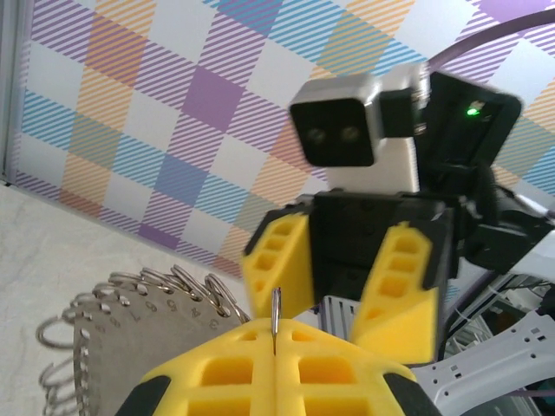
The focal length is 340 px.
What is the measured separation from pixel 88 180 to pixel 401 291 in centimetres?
70.2

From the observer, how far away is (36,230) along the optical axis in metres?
0.57

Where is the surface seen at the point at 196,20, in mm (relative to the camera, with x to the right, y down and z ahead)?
(-121, -299, 535)

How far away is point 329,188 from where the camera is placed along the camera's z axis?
0.22m

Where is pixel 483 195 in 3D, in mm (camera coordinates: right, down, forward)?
(146, -9, 233)

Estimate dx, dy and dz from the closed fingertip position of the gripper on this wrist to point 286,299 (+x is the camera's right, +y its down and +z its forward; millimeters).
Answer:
(6, 9, 74)

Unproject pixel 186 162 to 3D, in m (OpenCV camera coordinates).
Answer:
(-0.167, -0.090, 0.657)

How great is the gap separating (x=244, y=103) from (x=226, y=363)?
1.866 feet

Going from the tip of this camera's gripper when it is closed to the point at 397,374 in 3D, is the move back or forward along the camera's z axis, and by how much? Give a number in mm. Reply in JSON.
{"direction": "back", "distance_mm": 30}

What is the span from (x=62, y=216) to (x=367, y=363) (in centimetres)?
68.8

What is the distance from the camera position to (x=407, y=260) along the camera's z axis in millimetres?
143

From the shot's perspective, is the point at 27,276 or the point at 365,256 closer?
the point at 365,256

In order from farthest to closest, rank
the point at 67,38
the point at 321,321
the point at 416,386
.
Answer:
1. the point at 321,321
2. the point at 67,38
3. the point at 416,386

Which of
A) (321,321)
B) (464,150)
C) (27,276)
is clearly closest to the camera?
(464,150)

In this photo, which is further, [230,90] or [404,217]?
[230,90]

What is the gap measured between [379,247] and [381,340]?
0.243 feet

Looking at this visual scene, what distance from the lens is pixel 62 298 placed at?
499 millimetres

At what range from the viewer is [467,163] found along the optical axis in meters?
0.23

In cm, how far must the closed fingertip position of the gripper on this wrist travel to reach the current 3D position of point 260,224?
10.3

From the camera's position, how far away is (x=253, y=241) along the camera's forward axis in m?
0.18

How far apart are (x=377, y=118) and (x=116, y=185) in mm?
642

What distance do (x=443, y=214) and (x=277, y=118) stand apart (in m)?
0.48

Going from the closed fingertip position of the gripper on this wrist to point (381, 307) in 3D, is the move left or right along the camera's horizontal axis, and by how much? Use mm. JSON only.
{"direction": "right", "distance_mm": 41}

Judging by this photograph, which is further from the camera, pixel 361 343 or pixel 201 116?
pixel 201 116

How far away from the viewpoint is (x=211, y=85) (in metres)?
0.58

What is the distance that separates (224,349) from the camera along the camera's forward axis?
0.240 feet

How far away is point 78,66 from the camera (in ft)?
1.90
